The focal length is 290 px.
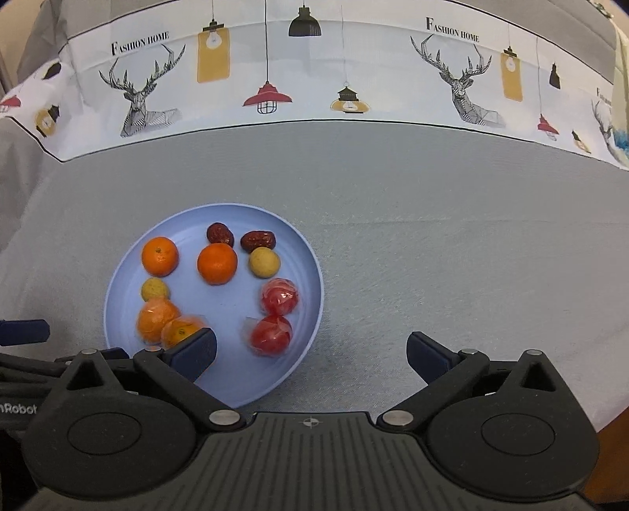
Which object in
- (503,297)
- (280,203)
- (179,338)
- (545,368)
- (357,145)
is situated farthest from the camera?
(357,145)

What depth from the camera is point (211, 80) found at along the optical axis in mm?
430

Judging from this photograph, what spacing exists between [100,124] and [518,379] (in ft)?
2.224

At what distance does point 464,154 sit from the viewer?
15.17 inches

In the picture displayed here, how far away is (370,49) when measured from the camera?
1.390 feet

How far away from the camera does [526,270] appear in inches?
10.66

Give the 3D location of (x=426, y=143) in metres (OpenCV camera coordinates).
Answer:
(0.172, -0.181, 0.393)

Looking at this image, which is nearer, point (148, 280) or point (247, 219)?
point (148, 280)

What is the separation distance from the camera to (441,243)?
291 mm

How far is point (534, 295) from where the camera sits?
0.828 feet

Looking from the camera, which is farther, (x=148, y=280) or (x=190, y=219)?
(x=190, y=219)

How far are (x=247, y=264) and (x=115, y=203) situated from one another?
0.224 metres

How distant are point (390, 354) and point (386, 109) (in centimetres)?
40.0

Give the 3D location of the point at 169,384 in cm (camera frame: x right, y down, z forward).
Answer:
(-3.9, 3.3, 6.8)

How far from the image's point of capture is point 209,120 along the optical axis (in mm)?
422

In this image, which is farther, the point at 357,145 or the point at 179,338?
the point at 357,145

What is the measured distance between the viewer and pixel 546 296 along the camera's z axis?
251 millimetres

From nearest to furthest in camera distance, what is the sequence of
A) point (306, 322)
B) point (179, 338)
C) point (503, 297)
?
point (179, 338)
point (306, 322)
point (503, 297)

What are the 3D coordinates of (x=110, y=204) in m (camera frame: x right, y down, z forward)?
(-0.271, -0.080, 0.325)

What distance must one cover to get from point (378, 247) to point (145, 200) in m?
0.290

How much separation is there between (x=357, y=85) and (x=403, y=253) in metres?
0.347

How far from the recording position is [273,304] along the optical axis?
225 millimetres

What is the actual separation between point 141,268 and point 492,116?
64.1 centimetres
